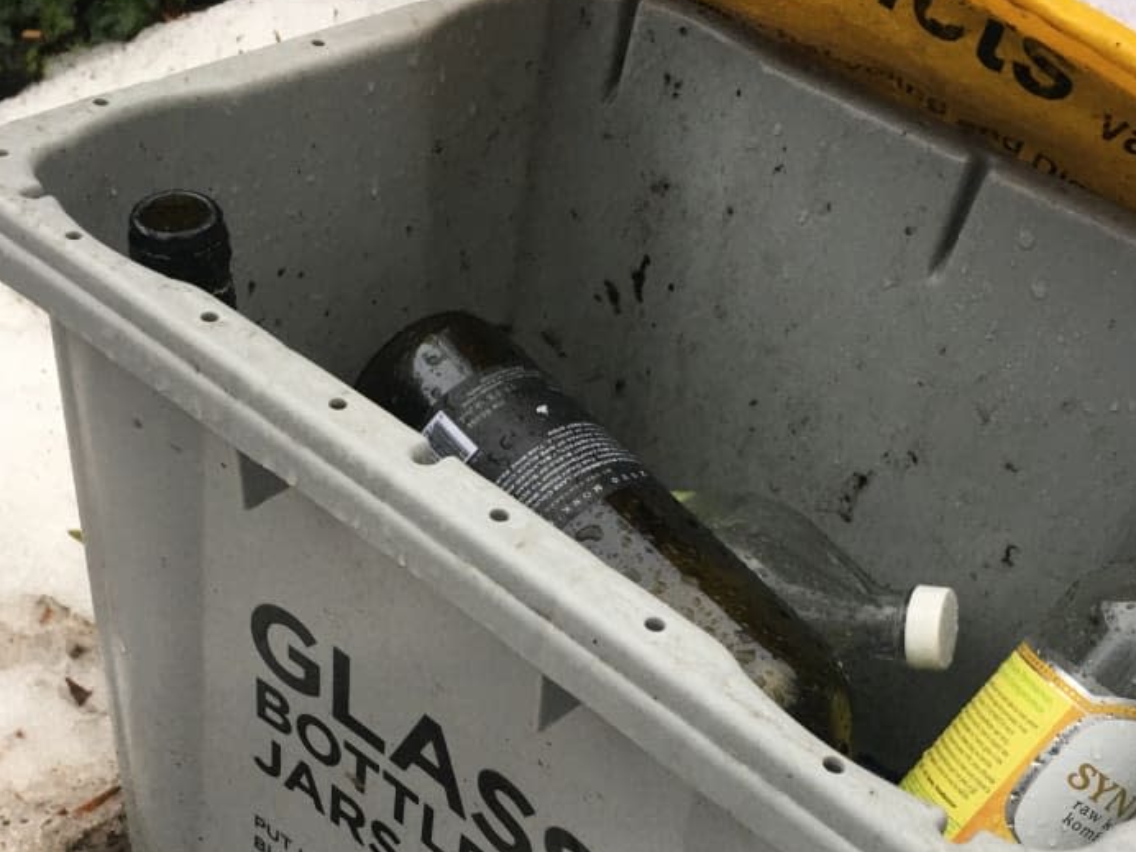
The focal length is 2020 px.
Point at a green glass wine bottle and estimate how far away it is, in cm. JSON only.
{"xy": [601, 499], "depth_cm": 71.1}
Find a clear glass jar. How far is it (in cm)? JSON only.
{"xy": [1112, 690], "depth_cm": 71.9}
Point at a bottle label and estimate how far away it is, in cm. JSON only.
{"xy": [1049, 755], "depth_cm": 62.8}
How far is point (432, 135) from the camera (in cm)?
79.9
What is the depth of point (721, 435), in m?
0.885
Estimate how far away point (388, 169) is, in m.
0.793
